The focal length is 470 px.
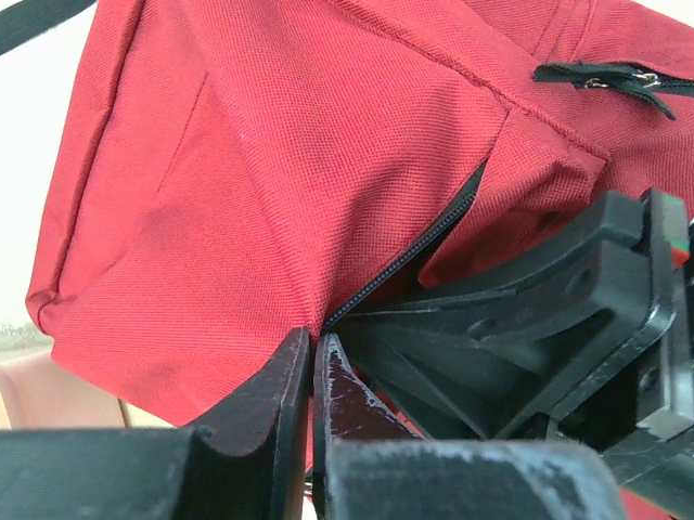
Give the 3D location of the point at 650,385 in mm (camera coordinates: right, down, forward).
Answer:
(69, 29, 107)

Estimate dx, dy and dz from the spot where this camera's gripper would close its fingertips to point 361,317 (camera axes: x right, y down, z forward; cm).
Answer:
(1.5, -0.3, 3.0)

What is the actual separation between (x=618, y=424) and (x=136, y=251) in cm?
20.8

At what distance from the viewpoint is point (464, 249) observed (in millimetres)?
176

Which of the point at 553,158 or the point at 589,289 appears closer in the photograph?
the point at 589,289

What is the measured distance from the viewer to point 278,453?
0.057 meters

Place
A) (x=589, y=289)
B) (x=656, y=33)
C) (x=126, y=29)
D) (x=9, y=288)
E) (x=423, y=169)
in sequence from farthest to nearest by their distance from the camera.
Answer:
(x=9, y=288) > (x=126, y=29) > (x=656, y=33) > (x=423, y=169) > (x=589, y=289)

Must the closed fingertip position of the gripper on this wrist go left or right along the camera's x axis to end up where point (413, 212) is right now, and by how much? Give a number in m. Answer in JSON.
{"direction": "right", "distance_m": 0.032}

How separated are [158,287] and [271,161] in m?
0.102

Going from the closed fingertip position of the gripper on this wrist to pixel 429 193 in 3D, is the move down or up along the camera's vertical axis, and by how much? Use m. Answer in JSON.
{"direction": "up", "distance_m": 0.047}

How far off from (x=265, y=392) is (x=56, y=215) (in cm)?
23.5

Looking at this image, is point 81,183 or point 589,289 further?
point 81,183

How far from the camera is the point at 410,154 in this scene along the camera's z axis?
0.154m

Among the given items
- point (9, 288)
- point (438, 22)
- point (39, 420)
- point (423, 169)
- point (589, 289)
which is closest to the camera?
point (589, 289)

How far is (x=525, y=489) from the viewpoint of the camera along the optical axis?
0.101 ft

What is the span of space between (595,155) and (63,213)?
0.269 m

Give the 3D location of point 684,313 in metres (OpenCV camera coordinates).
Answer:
(0.081, 0.013, 0.112)

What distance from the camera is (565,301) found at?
12.0cm

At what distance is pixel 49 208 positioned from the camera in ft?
0.870

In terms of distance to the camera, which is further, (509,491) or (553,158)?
(553,158)

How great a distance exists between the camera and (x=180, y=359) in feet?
0.699

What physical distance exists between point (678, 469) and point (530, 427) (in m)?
0.038

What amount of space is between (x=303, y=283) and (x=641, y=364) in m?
0.090

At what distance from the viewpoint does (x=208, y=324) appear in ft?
0.668

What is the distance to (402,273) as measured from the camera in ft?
0.596

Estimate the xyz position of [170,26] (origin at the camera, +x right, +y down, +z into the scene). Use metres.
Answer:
(-0.092, -0.121, 0.240)

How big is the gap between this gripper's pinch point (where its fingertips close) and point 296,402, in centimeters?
5.6
